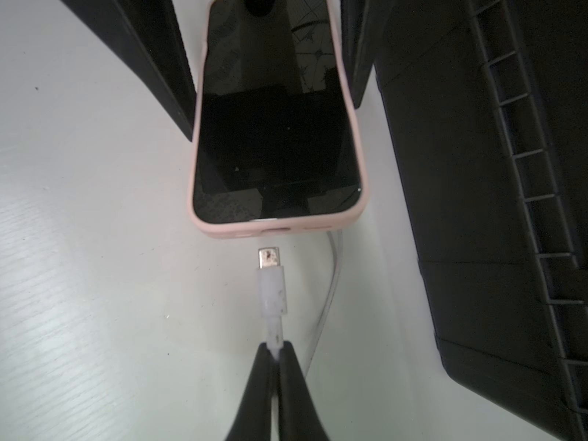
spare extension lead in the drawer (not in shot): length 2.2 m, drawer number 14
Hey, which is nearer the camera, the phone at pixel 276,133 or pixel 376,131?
the phone at pixel 276,133
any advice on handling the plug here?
Line it up straight with the port and push gently, without forcing it at an angle.
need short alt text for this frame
A white cable's plug is held just below the bottom edge of a phone in a pink case, over a pale surface.
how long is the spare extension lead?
The spare extension lead is 2.2 m long.
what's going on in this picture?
Dark gripper fingers are around a phone in a pink case while another dark gripper holds a white cable's plug near its bottom edge, with a black ribbed object off to the right.
